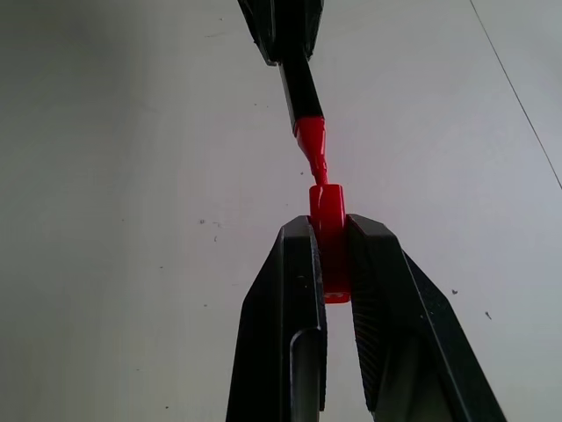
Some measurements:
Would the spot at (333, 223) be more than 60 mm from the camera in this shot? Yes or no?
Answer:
yes
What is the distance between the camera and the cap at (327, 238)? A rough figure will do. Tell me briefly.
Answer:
The depth of the cap at (327, 238) is 9 cm.
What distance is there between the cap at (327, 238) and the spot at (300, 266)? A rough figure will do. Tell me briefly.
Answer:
A string stretched from the cap at (327, 238) to the spot at (300, 266) would measure 3 cm.
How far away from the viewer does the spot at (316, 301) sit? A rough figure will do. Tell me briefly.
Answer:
The spot at (316, 301) has a depth from the camera of 6 cm.
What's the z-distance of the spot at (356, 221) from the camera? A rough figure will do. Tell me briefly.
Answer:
The distance between the lens and the spot at (356, 221) is 9 cm.
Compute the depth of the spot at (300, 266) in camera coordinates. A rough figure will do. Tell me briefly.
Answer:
Relative to the camera, the spot at (300, 266) sits at a depth of 7 cm.
